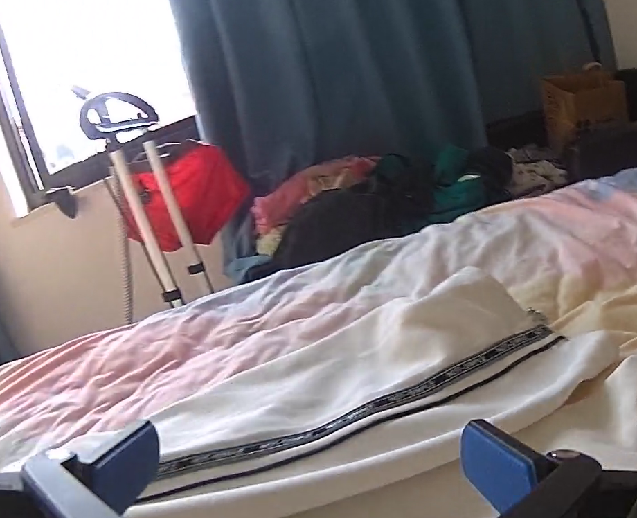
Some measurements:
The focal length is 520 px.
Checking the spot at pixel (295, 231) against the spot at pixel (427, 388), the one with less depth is the spot at pixel (427, 388).
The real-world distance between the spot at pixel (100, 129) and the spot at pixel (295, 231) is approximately 0.54m.
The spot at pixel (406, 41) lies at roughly 1.62m from the camera.
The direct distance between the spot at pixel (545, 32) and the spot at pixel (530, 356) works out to 1.68m.
